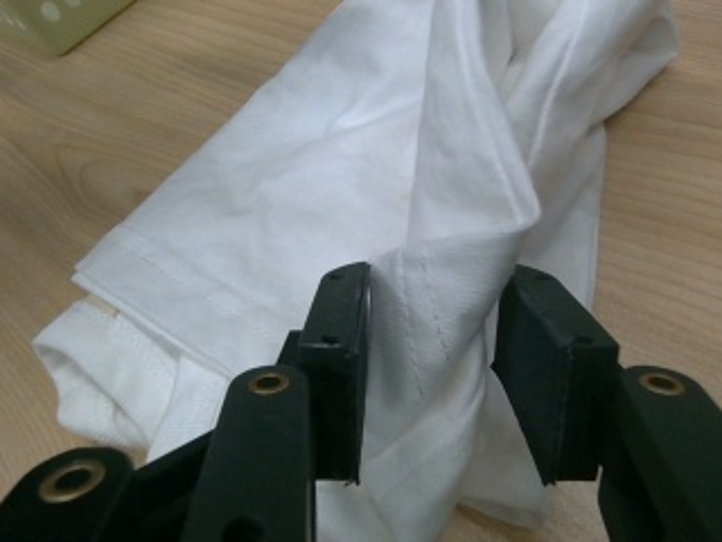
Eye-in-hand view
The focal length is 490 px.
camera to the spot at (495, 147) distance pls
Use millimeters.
Around 92 mm.
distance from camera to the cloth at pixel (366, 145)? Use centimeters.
Depth: 16.3 cm.
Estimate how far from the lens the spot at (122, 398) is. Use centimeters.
It's roughly 13.8 cm from the lens.
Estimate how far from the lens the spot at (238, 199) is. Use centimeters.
The camera is 17.1 cm from the spot at (238, 199).
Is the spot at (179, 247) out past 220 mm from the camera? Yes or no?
No
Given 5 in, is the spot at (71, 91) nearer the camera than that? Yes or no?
No
